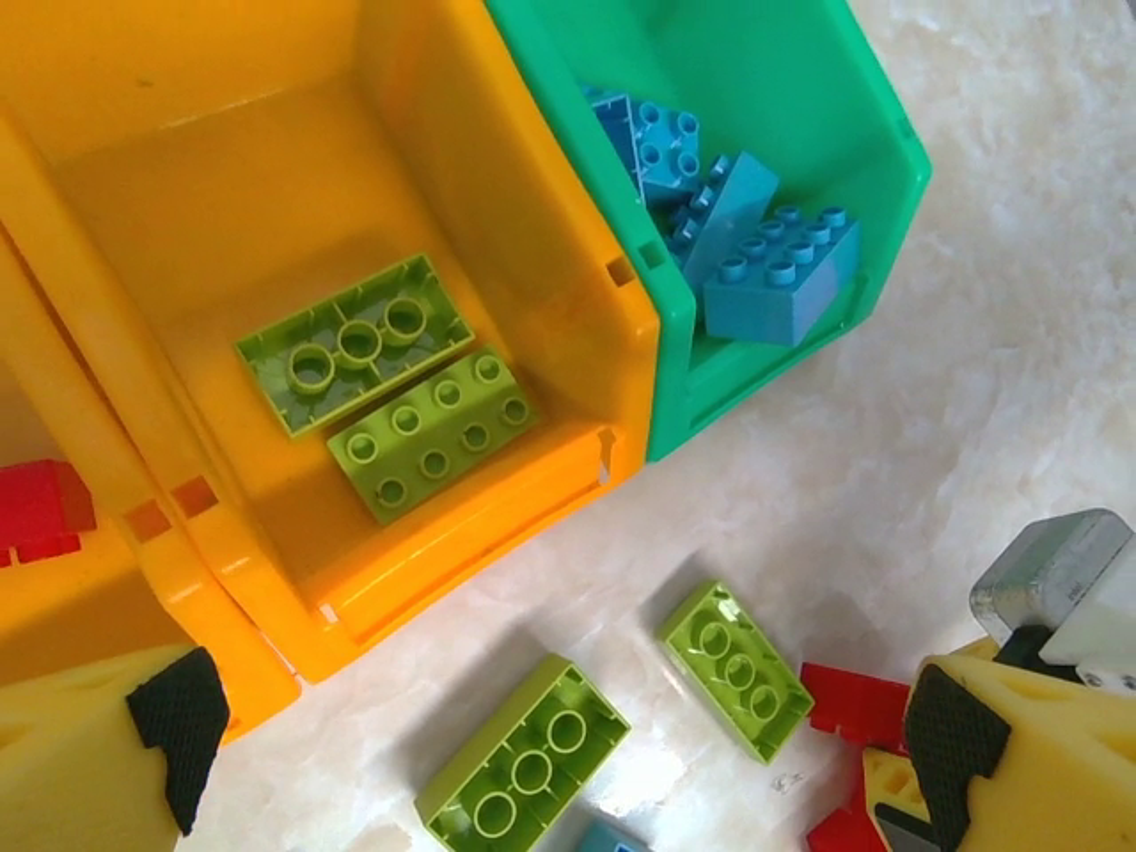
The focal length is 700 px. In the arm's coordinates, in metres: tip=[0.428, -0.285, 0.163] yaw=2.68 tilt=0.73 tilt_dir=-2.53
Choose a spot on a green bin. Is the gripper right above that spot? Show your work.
Green bin: pixel (833, 107)
Going straight down, the gripper lands at: (405, 618)
Error right in the picture: about 0.129 m
Error up in the picture: about 0.166 m
Picture right, in the arm's axes = (cos(yaw), sin(yaw)) = (cos(2.68), sin(2.68)) = (-0.895, 0.445)
Picture up, in the arm's axes = (-sin(yaw), cos(yaw)) = (-0.445, -0.895)
Move = error right * picture right + error up * picture up = 0.129 * (-0.895, 0.445) + 0.166 * (-0.445, -0.895) = (-0.189, -0.091) m
Target = tip + move = (0.428, -0.285) + (-0.189, -0.091) = (0.239, -0.376) m
Length of the move = sqrt((-0.189)^2 + (-0.091)^2) = 0.210 m
Lined up (within 0.02 m)? 0.210 >= 0.02, so no
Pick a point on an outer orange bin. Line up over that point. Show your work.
Outer orange bin: pixel (45, 595)
Going straight down, the gripper lands at: (405, 618)
Error right in the picture: about -0.093 m
Error up in the picture: about 0.005 m
Picture right, in the arm's axes = (cos(yaw), sin(yaw)) = (cos(2.68), sin(2.68)) = (-0.895, 0.445)
Picture up, in the arm's axes = (-sin(yaw), cos(yaw)) = (-0.445, -0.895)
Move = error right * picture right + error up * picture up = -0.093 * (-0.895, 0.445) + 0.005 * (-0.445, -0.895) = (0.081, -0.046) m
Target = tip + move = (0.428, -0.285) + (0.081, -0.046) = (0.509, -0.331) m
Length of the move = sqrt(0.081^2 + (-0.046)^2) = 0.093 m
Already lined up (within 0.02 m)? 0.093 >= 0.02, so no
